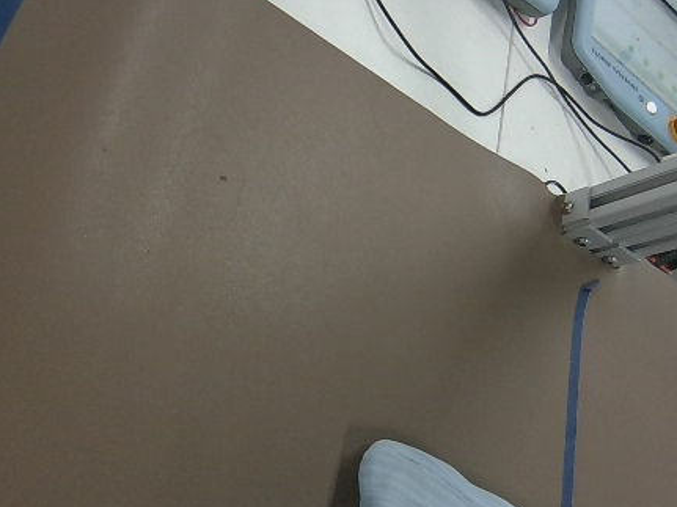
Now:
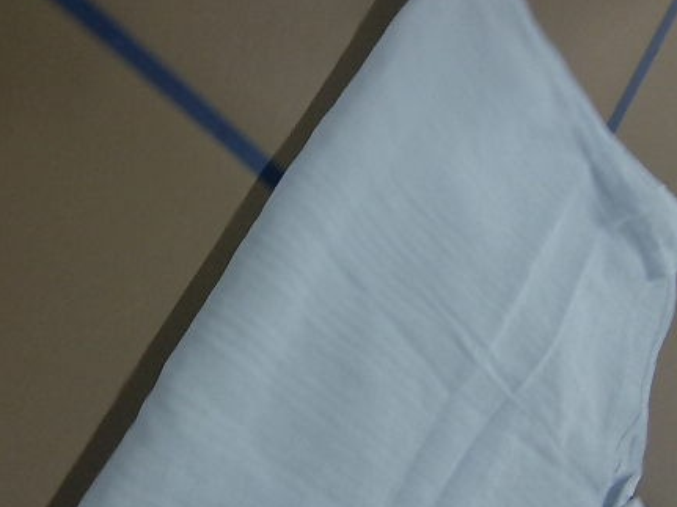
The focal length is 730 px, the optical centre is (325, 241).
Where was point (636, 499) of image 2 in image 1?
out of view
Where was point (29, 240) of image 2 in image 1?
out of view
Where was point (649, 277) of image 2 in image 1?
out of view
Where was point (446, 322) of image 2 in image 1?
out of view
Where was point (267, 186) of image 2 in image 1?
out of view
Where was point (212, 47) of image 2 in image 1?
out of view
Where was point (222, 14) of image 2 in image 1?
out of view
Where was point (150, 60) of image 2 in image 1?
out of view
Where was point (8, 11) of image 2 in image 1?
out of view
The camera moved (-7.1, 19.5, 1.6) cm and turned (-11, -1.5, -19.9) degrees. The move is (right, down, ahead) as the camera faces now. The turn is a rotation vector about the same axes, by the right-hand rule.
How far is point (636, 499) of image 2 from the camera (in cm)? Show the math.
In image 1: out of view, so can't triangulate
Depth by eye: about 50.2 cm
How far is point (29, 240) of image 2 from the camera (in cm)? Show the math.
In image 1: out of view, so can't triangulate
Depth by eye: about 25.6 cm
